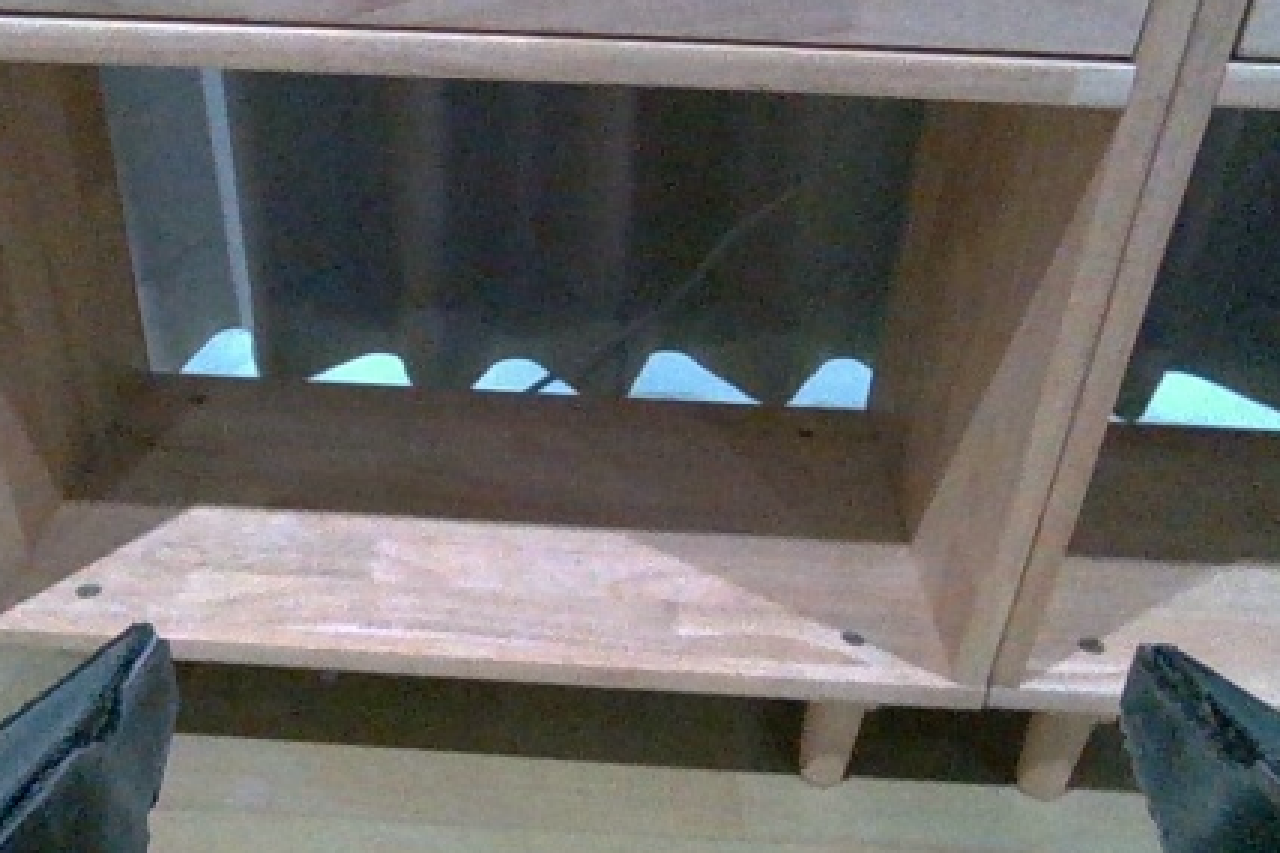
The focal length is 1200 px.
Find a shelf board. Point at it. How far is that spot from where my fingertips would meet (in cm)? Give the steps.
Where the fingertips would meet: pixel (644, 682), depth ≈ 10.2 cm
Shelf board: pixel (366, 531), depth ≈ 77.3 cm
Forward = object depth - fingertip depth = 77.3 - 10.2 = 67.1 cm
Right of the fingertips ≈ -12.1 cm
Down from the fingertips ≈ 4.4 cm
Distance = √(forward² + right² + down²) = √(67.1² + (-12.1)² + 4.4²) = 68.3 cm
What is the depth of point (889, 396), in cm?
80.2
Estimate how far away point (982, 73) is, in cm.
45.8
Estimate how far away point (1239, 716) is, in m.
0.09
